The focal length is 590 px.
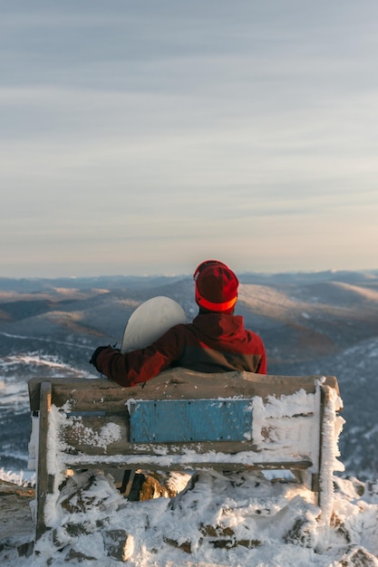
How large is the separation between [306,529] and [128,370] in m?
1.86

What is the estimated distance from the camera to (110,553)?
4.36 meters

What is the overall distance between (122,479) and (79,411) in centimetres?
122

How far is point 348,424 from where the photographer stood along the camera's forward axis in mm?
23547

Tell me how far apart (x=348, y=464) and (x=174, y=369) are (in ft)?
51.0

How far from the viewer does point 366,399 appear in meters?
26.8

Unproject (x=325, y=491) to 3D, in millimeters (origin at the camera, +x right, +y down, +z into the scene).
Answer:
(1098, 1669, 4723)

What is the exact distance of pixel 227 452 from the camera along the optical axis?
4.59 metres

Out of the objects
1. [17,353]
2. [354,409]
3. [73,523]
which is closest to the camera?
[73,523]

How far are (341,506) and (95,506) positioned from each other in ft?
7.15

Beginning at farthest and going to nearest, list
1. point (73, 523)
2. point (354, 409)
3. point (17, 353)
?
point (17, 353) → point (354, 409) → point (73, 523)

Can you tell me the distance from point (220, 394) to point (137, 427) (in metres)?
0.68

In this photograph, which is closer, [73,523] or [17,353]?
[73,523]

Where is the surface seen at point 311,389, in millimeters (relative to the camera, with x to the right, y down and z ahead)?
(955, 824, 4594)

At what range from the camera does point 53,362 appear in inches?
1398

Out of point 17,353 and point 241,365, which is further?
point 17,353

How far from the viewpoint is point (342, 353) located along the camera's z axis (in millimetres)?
41688

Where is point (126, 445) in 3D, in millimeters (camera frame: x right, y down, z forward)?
(-481, 1244, 4527)

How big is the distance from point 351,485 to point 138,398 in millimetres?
3435

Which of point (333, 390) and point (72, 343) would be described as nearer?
point (333, 390)

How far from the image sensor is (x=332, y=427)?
181 inches

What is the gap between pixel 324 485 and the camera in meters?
4.71

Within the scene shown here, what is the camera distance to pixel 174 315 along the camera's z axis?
489cm
